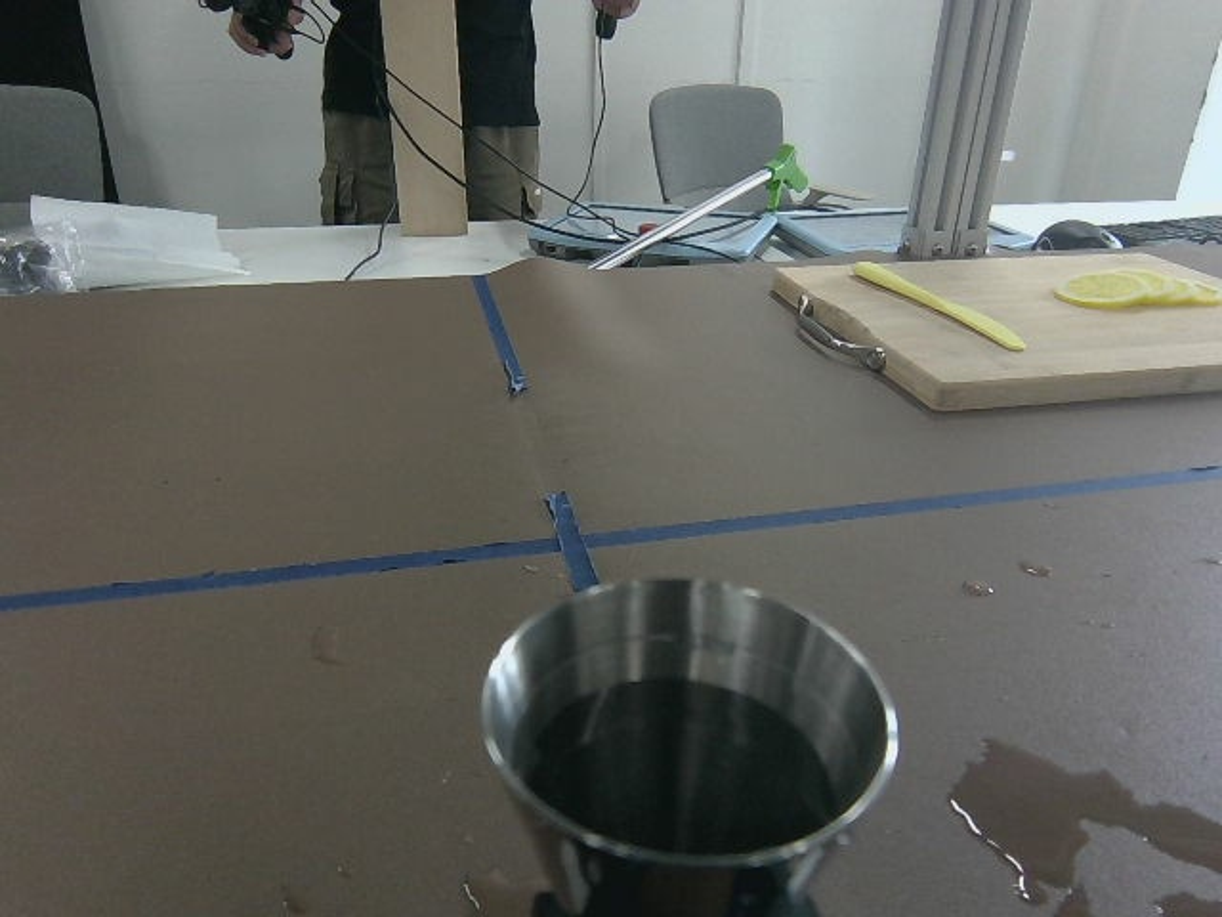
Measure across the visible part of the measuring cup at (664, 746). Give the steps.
Physical span ≈ 5.5 cm
Edges: (485, 746), (898, 746)
Span in pixels = 898 − 485 = 413 px
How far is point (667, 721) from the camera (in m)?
0.147
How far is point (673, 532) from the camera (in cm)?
36.3
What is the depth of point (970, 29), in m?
0.671
